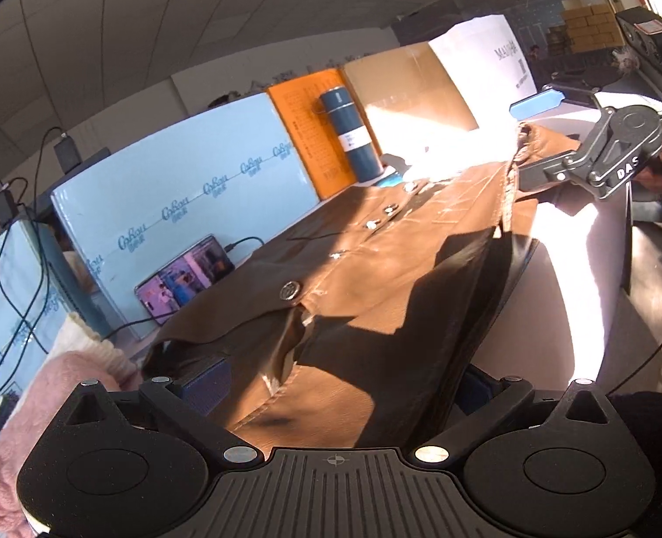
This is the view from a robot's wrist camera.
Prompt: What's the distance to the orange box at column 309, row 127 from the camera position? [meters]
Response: 0.665 meters

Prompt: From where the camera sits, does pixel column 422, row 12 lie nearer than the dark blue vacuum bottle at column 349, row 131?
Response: no

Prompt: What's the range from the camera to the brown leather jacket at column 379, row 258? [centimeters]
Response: 27.6 centimeters

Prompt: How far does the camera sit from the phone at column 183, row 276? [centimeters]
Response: 46.9 centimeters

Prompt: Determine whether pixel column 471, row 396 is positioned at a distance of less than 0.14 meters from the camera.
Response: yes

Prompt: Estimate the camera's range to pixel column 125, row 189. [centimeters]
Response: 41.8 centimeters

